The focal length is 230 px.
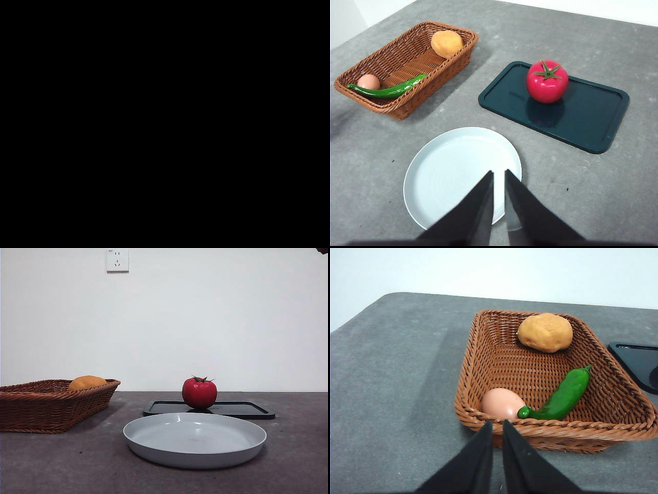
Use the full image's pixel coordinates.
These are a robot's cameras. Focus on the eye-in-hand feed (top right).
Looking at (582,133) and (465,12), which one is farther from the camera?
(465,12)

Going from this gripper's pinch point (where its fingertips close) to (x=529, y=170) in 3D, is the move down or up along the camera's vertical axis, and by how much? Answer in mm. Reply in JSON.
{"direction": "down", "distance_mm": 49}

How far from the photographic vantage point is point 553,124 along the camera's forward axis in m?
0.42

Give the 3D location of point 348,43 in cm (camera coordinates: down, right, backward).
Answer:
(-24.3, -45.8, -71.1)

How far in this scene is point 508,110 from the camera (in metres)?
0.46

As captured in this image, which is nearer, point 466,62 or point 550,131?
point 550,131

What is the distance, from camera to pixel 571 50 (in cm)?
57.5

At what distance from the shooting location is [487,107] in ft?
1.53

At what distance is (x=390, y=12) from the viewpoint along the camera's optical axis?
81.4 centimetres

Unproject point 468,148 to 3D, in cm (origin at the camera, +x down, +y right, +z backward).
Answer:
(4.6, -5.3, -40.7)

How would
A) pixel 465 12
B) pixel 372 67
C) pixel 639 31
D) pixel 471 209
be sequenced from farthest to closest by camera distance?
1. pixel 465 12
2. pixel 639 31
3. pixel 372 67
4. pixel 471 209

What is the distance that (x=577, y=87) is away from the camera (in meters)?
0.48

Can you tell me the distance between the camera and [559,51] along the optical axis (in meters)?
0.58

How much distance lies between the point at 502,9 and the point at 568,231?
797 millimetres

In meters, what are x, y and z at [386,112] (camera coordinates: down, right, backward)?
(-0.017, -0.197, -0.412)

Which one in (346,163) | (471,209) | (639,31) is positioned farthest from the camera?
(639,31)

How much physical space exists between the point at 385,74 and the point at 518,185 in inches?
21.80

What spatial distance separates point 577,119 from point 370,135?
1.308ft

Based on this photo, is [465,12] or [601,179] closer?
[601,179]

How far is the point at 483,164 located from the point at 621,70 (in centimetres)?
36.9

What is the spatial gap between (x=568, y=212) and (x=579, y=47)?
41.2cm

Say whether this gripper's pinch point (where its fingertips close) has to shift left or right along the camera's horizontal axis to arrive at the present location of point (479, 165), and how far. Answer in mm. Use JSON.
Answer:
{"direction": "left", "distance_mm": 33}

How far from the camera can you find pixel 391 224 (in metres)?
0.34

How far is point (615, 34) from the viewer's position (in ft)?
1.97

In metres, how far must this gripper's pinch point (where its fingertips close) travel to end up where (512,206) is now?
0.03

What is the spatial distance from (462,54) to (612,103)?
32.2 cm

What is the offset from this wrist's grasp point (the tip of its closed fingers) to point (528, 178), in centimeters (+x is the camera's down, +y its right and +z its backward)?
(5.9, 4.8, -24.3)
